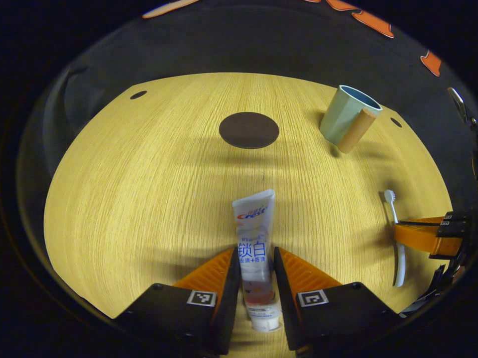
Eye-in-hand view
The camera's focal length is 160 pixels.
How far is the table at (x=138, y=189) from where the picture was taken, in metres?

Roughly 0.160 m from the viewpoint.

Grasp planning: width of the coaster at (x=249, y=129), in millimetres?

91 mm, roughly.

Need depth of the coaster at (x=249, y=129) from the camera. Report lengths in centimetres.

Maybe 22.5 cm.

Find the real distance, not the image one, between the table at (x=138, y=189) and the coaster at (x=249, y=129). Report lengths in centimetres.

About 18.4 cm, straight-line.

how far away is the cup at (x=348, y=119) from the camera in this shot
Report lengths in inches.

The camera is 7.3 in from the cup at (x=348, y=119).

